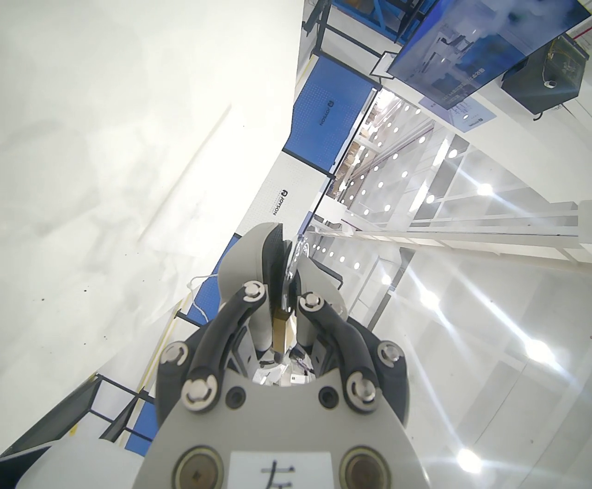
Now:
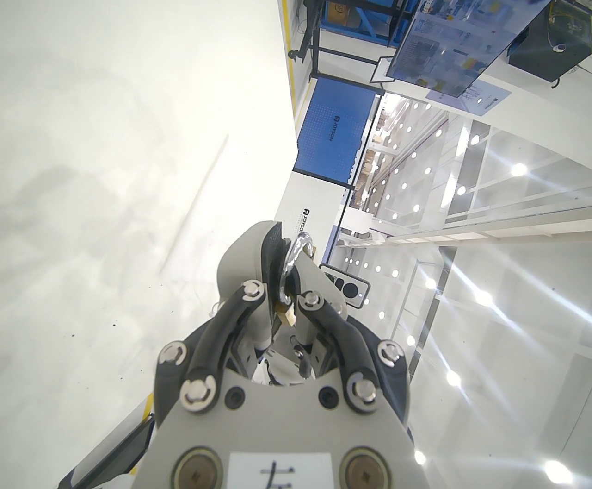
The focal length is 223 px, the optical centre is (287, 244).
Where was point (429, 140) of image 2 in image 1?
[412, 145]
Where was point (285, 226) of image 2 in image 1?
[261, 203]
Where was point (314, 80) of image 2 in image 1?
[315, 58]
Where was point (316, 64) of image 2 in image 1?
[320, 41]
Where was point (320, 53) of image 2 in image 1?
[326, 30]
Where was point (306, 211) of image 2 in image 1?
[284, 192]
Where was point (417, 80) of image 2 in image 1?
[414, 84]
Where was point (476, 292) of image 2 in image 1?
[423, 293]
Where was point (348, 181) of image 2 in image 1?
[330, 170]
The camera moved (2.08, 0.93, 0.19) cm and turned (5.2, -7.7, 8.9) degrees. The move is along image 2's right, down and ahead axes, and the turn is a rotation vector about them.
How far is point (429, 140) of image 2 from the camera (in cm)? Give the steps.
Same point in image 1: (412, 145)
Lens distortion: small
With the camera's turn undone = (412, 145) rotated by (-5.2, 7.7, -8.9) degrees = (432, 140)
Parallax in x = 432 - 429 = 3 px, too small to triangulate
Depth ≈ 523.8 cm
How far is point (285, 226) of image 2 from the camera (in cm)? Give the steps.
Same point in image 1: (261, 203)
Lens distortion: small
With the camera's turn undone = (261, 203) rotated by (-5.2, 7.7, -8.9) degrees = (287, 226)
Parallax in x = 287 - 285 = 2 px, too small to triangulate
Depth ≈ 333.7 cm
